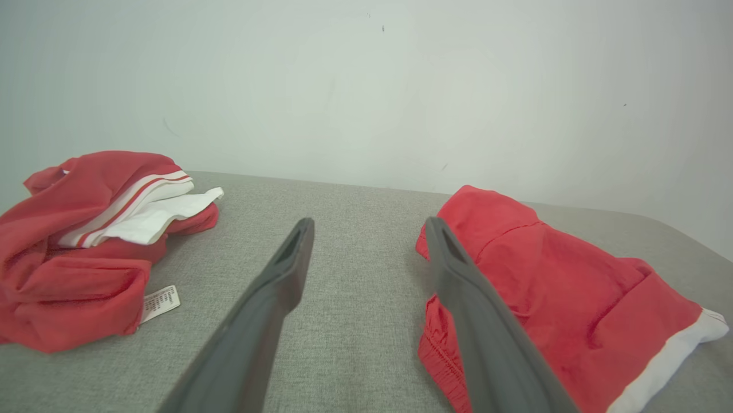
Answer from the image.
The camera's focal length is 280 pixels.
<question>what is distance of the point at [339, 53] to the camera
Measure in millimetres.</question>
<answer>I'd estimate 521mm.</answer>
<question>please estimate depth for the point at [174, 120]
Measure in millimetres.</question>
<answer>548mm from the camera.</answer>
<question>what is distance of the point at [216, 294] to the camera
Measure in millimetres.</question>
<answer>It's 227mm away.</answer>
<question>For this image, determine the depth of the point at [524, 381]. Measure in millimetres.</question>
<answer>Looks like 57mm.</answer>
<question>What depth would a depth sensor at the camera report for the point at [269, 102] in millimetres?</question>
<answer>Depth: 550mm.</answer>
